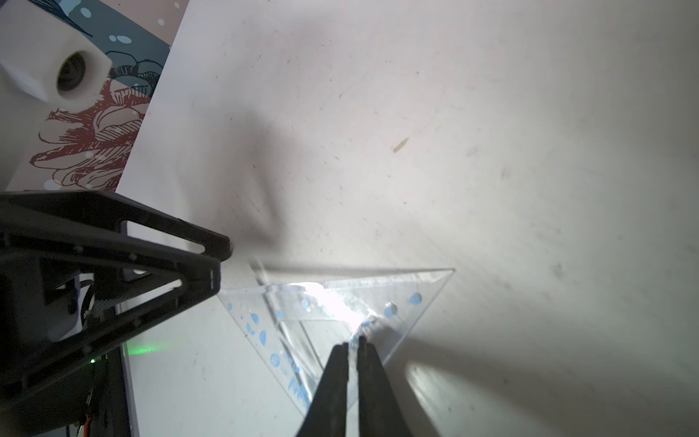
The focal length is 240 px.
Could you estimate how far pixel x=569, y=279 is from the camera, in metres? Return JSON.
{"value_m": 0.067}

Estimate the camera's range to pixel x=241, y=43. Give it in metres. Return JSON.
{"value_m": 0.204}

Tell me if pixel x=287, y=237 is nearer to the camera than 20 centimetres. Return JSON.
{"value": true}

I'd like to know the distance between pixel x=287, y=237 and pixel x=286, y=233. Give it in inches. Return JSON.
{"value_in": 0.1}

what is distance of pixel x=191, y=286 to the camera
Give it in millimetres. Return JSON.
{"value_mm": 108}

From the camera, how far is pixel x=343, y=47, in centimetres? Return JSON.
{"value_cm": 13.1}

